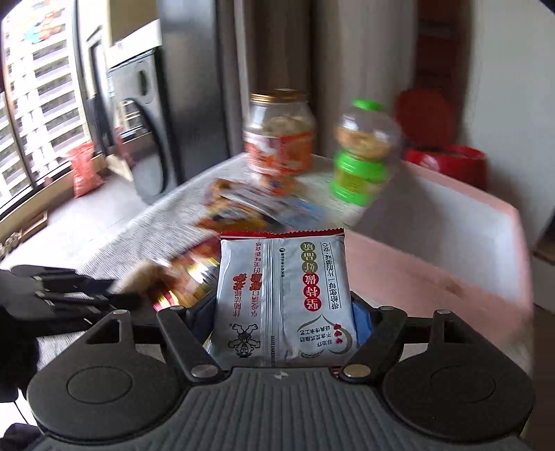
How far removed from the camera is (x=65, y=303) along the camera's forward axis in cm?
15.6

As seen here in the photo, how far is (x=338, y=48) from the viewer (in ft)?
1.995

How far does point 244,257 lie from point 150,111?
101.5 cm

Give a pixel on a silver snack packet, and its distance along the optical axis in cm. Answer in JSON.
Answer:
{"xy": [282, 295], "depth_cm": 10.8}

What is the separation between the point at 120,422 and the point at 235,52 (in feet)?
2.431

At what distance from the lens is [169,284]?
0.812 feet

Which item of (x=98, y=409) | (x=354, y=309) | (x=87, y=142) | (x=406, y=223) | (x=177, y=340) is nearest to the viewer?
(x=98, y=409)

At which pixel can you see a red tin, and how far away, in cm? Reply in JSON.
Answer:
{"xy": [447, 159], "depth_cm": 47.5}

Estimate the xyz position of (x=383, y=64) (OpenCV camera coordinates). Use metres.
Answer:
(0.293, -0.482, 0.580)

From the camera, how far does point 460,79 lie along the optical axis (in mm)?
660

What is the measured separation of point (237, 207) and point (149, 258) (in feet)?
0.423

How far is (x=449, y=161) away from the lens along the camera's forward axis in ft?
1.554

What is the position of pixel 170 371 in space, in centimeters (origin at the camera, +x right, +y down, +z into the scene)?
(-2.7, 3.4, 5.3)

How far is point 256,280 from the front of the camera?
11.2cm

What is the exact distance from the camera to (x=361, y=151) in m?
0.330

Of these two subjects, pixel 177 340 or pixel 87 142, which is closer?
pixel 177 340

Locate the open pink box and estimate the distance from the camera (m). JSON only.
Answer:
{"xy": [433, 256], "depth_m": 0.278}

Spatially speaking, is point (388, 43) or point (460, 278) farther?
point (388, 43)

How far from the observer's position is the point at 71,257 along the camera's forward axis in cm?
109.4

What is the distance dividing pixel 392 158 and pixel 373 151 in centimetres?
3.9
